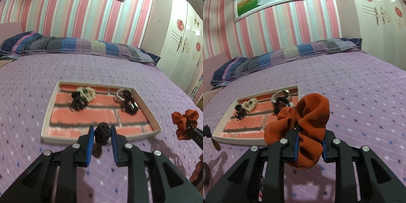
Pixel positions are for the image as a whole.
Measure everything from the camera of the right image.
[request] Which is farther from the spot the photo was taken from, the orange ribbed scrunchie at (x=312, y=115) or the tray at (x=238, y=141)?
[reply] tray
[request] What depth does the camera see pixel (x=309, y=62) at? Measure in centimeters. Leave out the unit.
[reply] 78.2
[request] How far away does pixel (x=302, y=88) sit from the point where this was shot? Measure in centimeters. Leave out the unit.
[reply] 42.0
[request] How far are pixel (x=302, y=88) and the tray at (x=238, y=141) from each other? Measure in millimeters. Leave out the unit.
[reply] 324
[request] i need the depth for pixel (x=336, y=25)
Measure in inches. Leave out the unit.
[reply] 48.4
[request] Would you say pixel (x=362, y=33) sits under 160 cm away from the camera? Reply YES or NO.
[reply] YES
